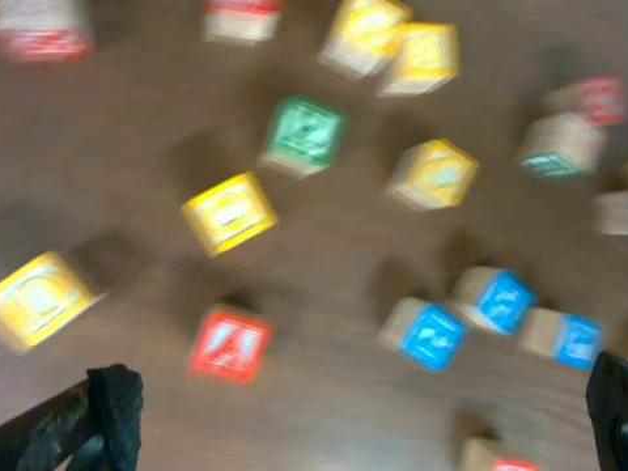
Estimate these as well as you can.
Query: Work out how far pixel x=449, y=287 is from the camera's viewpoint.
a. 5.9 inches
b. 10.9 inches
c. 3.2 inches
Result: b.
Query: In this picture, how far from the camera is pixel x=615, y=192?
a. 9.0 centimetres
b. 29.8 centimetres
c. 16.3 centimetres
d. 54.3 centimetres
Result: b.
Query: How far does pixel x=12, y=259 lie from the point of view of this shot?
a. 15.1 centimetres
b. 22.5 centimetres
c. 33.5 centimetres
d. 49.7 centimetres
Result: b.
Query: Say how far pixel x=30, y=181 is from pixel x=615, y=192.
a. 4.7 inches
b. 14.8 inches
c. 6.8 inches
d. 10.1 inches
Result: b.
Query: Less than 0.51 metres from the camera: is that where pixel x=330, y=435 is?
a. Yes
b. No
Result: a.
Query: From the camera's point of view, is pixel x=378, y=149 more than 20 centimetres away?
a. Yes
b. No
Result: a.
